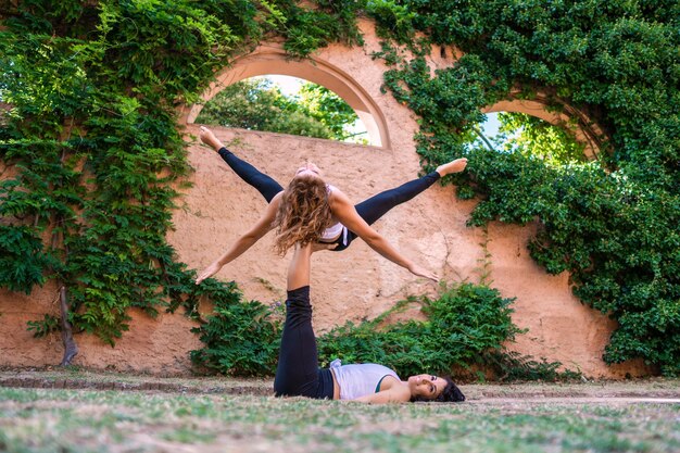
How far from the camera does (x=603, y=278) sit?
6656 mm

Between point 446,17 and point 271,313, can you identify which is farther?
point 446,17

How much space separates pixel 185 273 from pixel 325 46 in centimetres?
278

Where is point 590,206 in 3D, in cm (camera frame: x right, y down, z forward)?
(254, -20, 647)

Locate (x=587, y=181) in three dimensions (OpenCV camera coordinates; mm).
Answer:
(2547, -459, 6562)

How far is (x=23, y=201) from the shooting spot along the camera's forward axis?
503 cm

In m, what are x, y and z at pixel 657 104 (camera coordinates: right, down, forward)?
(3.55, -1.36, 7.12)

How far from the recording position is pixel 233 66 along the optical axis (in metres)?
6.25

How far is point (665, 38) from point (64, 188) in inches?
256

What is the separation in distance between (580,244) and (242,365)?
3.68 meters

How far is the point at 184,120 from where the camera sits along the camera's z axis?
589 cm

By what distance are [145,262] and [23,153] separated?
1.32 m

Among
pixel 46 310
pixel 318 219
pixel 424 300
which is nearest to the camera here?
pixel 318 219

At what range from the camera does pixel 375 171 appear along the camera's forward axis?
21.3ft

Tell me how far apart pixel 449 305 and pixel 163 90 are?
132 inches

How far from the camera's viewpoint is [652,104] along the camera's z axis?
7.09m

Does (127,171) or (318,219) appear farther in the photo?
(127,171)

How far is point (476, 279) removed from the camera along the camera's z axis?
21.4 feet

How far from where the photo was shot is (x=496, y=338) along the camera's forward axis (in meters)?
5.98

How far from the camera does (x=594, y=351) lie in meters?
6.69

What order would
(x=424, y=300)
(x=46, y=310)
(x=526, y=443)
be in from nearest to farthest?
(x=526, y=443) < (x=46, y=310) < (x=424, y=300)

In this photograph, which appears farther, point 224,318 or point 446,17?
point 446,17

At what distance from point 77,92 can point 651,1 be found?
6.38 m
